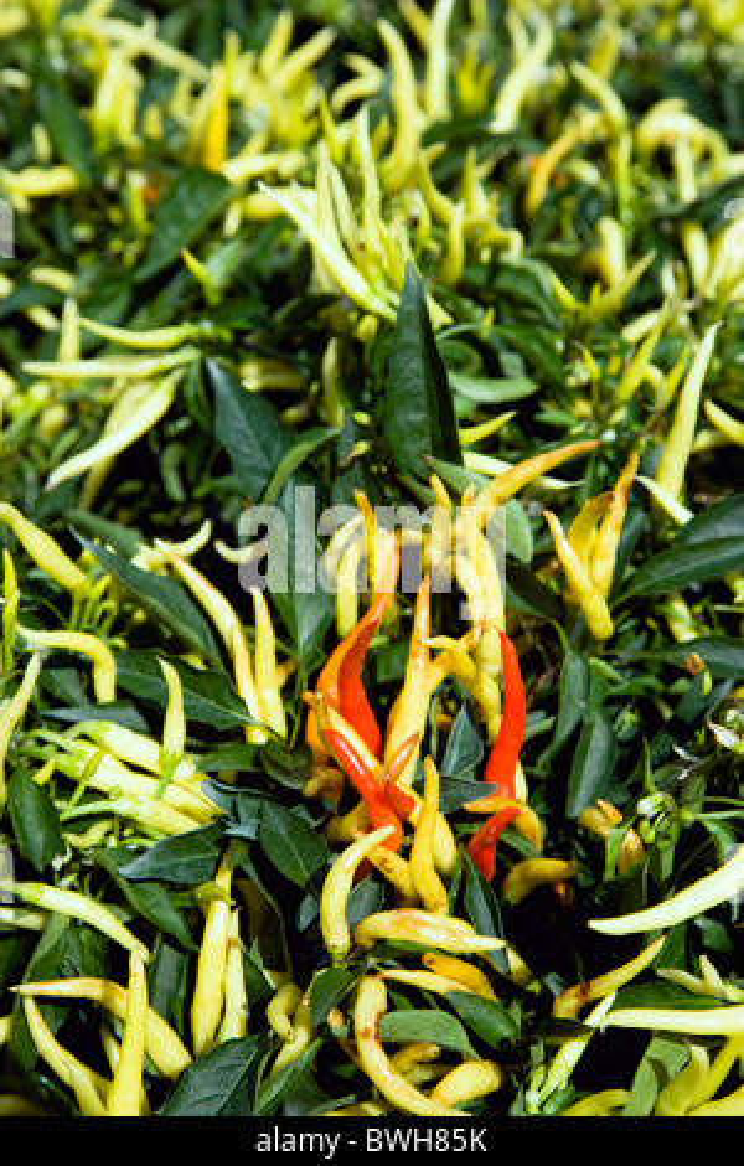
Between the green leaf seen at (417, 390) and the yellow chili pepper seen at (412, 688), how far is it? Answer in a sentence.
I'd say 92 millimeters.
Which is nearer in depth, point (142, 467) or the yellow chili pepper seen at (412, 688)? Tell me briefly.
Should be the yellow chili pepper seen at (412, 688).
If you measured straight from the curved chili pepper seen at (348, 673) to point (43, 936) with a ruler, what would you get? Answer in a sentence.
That's roughly 103 millimeters.
